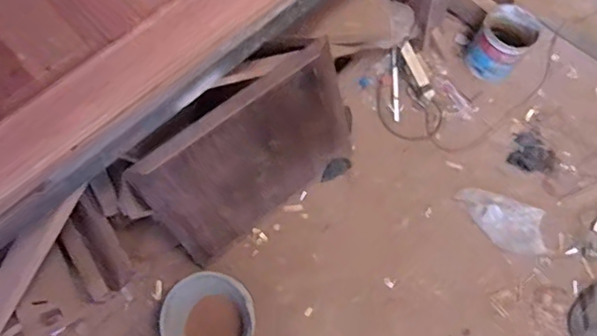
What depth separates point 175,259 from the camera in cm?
161.5

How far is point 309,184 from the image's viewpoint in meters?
1.69

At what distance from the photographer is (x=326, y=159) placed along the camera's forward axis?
1.68 meters

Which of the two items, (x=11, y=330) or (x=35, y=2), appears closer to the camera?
(x=35, y=2)

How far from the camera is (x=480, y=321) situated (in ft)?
4.97

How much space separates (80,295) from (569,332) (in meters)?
1.41

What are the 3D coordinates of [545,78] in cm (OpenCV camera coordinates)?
(88.2, -31.9, 183.1)

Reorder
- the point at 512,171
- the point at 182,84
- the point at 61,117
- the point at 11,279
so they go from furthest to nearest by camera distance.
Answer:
1. the point at 512,171
2. the point at 11,279
3. the point at 182,84
4. the point at 61,117

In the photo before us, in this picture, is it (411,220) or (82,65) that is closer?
(82,65)

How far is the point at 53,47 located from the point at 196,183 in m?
0.58

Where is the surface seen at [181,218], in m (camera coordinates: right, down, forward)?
(-0.336, 0.146, 1.475)

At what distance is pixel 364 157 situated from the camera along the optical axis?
1.77 m

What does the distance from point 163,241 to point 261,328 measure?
0.42m

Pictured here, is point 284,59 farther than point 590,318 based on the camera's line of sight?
No

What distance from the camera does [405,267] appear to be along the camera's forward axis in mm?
1597

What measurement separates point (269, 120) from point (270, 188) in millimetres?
273

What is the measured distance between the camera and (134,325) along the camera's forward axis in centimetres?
156.7

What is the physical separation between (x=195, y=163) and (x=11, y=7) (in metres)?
0.55

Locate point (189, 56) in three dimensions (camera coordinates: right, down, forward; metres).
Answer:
(-0.193, -0.198, 0.911)

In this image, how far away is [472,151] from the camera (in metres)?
1.76

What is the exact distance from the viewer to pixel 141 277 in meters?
1.58

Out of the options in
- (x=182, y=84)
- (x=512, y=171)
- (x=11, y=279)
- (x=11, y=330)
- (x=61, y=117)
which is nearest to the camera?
(x=61, y=117)

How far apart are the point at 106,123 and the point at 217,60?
0.25m
